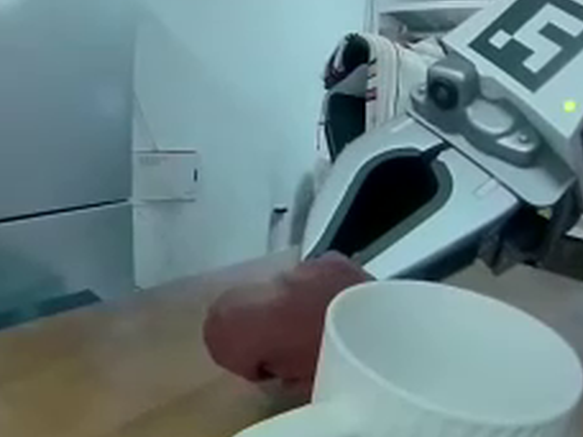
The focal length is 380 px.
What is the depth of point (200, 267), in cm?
180.1
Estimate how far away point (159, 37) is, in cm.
132.2
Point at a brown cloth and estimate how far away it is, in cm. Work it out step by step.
Location: (262, 328)
Endpoints: (245, 376), (307, 261)
Span in pixels = √((307 - 245)² + (376 - 261)²) = 131 px
Real span ≈ 5.9 cm
Distance = focal length · real span / span in pixels = 380 · 5.9 / 131 = 17.1 cm
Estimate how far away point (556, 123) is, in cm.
13.3
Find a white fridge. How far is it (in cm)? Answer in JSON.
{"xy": [19, 57], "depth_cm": 73.9}
